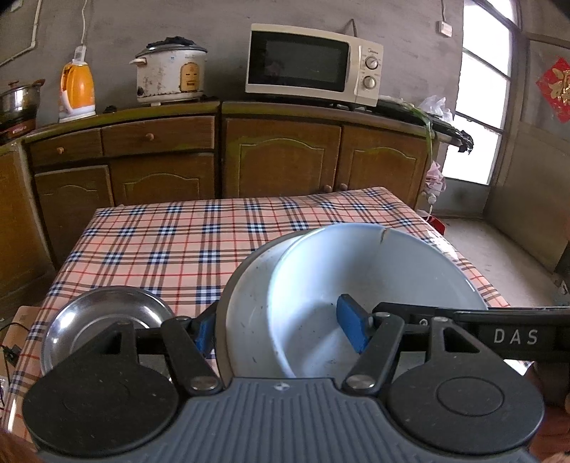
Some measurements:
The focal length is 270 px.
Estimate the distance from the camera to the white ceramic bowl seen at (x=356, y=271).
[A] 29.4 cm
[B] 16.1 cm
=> B
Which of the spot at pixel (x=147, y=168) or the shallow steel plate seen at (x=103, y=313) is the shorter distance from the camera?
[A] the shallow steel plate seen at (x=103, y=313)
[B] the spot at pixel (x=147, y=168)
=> A
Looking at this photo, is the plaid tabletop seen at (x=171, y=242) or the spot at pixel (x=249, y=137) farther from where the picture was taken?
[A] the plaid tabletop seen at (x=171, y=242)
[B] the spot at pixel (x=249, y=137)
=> B
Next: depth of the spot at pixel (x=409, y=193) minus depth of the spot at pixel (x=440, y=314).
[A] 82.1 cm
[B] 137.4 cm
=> A
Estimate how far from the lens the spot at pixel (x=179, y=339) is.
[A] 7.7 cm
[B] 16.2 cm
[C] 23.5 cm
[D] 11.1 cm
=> A
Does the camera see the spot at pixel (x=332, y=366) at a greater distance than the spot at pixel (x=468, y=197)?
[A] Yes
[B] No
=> B
